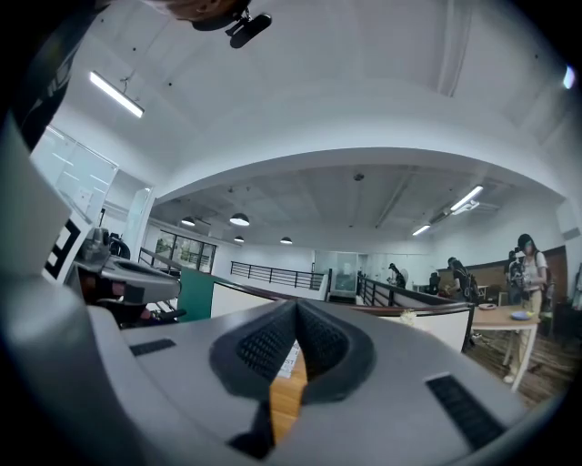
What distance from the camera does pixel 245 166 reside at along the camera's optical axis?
1334mm

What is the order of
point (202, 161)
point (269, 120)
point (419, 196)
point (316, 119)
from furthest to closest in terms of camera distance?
point (419, 196) → point (202, 161) → point (269, 120) → point (316, 119)

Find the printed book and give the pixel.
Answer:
(289, 359)

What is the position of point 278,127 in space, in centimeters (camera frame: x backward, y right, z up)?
(-138.0, -21.2, 121.9)

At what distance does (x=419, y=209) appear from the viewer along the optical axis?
365.0cm

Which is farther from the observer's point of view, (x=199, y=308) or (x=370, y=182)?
(x=370, y=182)

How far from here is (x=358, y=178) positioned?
2.315 meters

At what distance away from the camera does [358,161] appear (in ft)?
3.550

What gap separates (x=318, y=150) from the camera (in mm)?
1069

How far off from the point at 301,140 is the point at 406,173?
285.9 cm

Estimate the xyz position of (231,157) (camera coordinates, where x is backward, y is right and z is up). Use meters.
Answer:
(-1.492, -0.812, 0.917)

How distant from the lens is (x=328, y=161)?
45.26 inches

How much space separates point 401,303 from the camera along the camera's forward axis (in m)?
1.521

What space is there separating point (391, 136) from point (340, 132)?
45.6 cm

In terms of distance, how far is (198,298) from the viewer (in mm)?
998

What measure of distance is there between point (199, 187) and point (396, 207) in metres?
5.242

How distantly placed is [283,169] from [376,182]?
9.660 feet

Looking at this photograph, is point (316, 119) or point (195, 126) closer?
point (316, 119)
